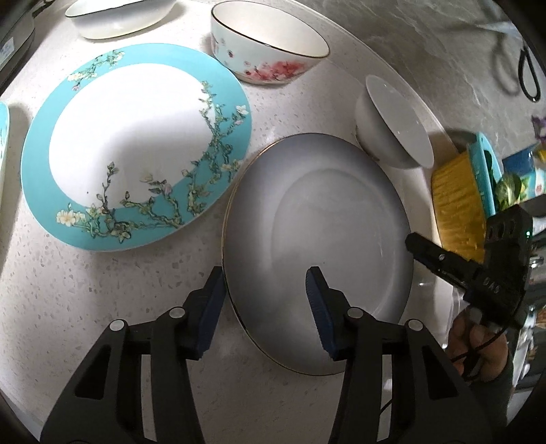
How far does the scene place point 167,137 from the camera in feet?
0.441

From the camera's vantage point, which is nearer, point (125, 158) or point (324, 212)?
point (125, 158)

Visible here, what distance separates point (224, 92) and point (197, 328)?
176 millimetres

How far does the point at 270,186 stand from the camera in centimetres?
15.3

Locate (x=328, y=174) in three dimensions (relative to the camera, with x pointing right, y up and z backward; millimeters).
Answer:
(54, 43, -181)

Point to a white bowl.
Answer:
(392, 126)

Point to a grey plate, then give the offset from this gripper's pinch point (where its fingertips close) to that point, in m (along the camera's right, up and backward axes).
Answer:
(317, 252), offset (0.039, 0.011, -0.030)

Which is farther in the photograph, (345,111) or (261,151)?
(345,111)

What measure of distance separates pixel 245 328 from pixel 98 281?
0.328ft

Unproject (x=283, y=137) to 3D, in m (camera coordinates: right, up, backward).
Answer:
(0.013, 0.075, -0.175)

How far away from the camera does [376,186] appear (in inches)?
7.94

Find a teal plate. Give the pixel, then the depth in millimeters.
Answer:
(136, 143), 123 millimeters

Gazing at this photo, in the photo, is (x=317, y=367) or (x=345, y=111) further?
(x=345, y=111)

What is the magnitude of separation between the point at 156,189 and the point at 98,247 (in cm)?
5.4

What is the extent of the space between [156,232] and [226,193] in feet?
0.184

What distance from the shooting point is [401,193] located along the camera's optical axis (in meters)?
0.242

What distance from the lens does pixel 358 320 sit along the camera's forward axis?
0.228 feet

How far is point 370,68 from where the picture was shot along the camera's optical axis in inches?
9.88

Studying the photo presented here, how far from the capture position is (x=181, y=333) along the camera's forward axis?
0.067 m

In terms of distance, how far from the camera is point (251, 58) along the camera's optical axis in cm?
13.9
